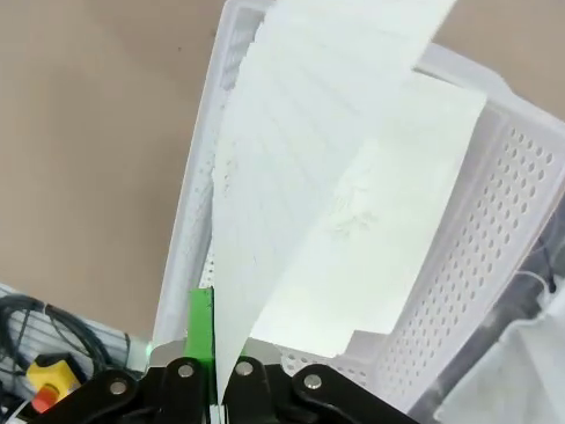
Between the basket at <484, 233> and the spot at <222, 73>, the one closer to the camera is the spot at <222, 73>.
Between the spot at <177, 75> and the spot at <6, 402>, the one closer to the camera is the spot at <177, 75>.
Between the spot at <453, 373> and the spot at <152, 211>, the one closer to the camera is the spot at <152, 211>.
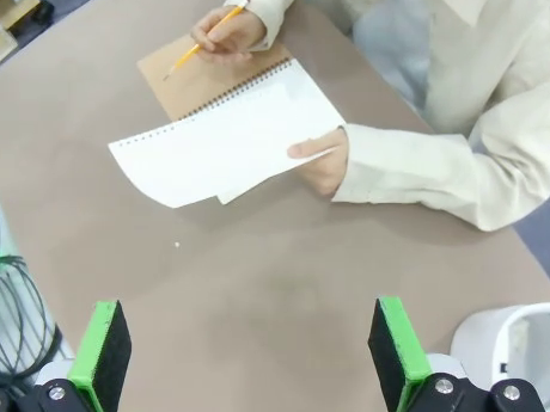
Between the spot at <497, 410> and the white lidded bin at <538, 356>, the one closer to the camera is the spot at <497, 410>.
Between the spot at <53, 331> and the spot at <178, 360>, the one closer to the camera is the spot at <178, 360>.
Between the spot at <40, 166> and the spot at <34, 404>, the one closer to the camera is the spot at <34, 404>.
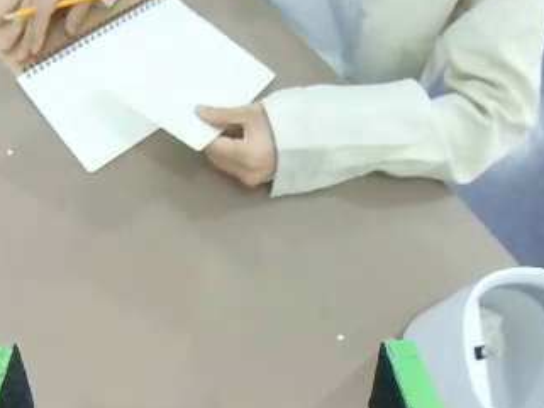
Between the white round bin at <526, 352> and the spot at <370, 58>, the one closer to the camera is the white round bin at <526, 352>.
